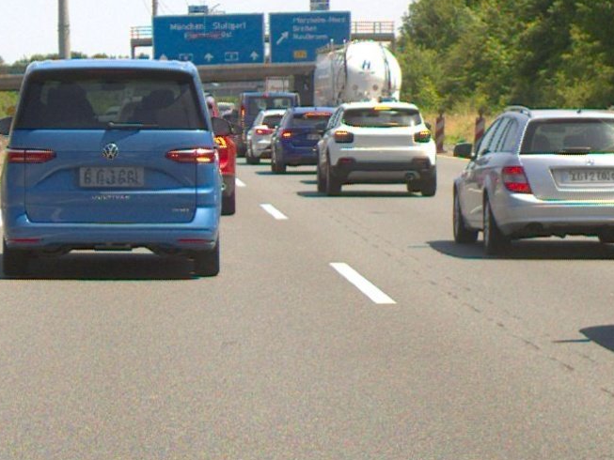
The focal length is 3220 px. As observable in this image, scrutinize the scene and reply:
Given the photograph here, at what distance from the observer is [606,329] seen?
69.3 ft

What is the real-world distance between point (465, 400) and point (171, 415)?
1656 millimetres

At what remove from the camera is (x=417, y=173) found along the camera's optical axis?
52.4 m

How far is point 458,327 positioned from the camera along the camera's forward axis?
21244 mm

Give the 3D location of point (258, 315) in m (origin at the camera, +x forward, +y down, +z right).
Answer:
(22.14, 0.59, -0.34)

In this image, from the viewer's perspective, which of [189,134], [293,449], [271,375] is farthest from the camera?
[189,134]

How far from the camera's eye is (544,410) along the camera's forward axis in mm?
15703

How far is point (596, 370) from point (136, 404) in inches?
127

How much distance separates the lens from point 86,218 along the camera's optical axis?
2694 centimetres

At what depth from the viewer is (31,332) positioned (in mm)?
20701

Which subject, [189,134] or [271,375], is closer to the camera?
[271,375]

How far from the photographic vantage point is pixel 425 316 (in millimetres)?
22055

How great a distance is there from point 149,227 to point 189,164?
2.18 feet

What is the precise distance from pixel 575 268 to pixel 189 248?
11.2 ft

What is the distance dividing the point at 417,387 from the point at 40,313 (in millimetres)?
6094

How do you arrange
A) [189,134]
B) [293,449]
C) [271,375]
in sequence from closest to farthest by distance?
[293,449]
[271,375]
[189,134]

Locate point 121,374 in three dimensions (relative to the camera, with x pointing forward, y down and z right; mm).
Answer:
(17645, 784, -1013)

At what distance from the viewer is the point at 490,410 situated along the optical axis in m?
15.7

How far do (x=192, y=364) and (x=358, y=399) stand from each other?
2.20 meters

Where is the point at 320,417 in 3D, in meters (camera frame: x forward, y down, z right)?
(15.23, 0.88, 0.06)

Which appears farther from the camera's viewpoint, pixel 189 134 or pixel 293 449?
pixel 189 134

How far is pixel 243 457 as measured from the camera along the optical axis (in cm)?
1342
